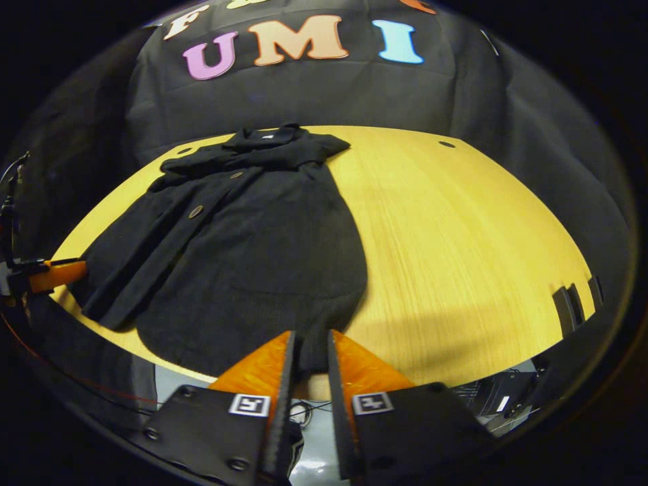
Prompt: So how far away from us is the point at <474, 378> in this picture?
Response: The point at <474, 378> sits about 4.3 inches away.

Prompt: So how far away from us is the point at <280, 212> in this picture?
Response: The point at <280, 212> sits about 9.8 inches away.

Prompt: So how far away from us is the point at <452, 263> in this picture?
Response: The point at <452, 263> sits about 7.9 inches away.

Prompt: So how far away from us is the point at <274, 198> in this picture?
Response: The point at <274, 198> sits about 10.6 inches away.

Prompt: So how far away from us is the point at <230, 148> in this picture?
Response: The point at <230, 148> sits about 14.6 inches away.

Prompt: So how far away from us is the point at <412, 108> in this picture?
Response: The point at <412, 108> sits about 25.6 inches away.

